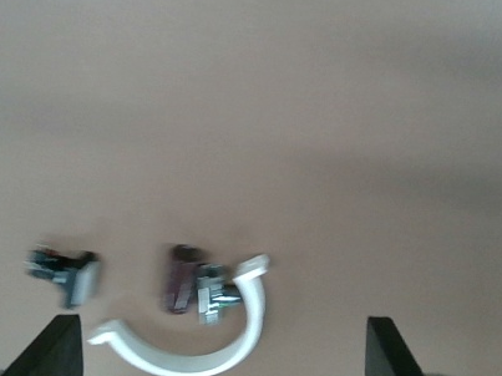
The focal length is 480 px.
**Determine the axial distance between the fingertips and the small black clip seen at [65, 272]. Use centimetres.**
29.0 centimetres

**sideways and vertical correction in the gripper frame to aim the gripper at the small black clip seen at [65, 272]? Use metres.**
Left by 0.171 metres and down by 0.070 metres

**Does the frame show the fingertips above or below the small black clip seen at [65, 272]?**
Below

